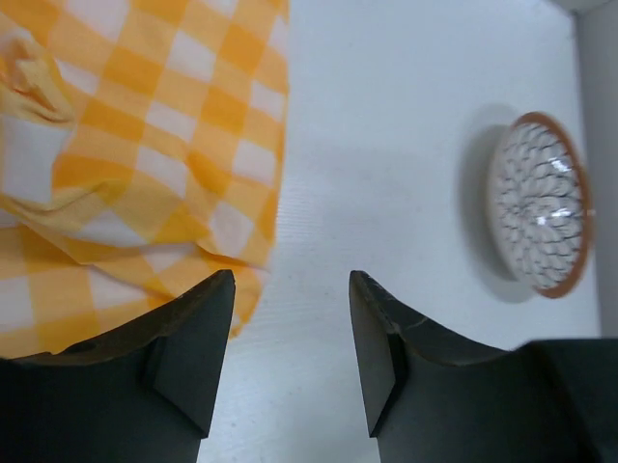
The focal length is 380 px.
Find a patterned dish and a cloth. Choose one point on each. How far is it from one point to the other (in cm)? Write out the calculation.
Patterned dish: at (539, 203), depth ≈ 48.5 cm
Cloth: at (87, 204), depth ≈ 14.7 cm
Difference across the image ≈ 38.4 cm
Depth difference = 48.5 - 14.7 = 33.8 cm
Straight-line distance = √(difference across the image² + depth difference²) = √(38.4² + 33.8²) = 51.2 cm
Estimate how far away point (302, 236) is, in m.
0.29
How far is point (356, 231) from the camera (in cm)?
31.8
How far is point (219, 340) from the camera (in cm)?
12.9
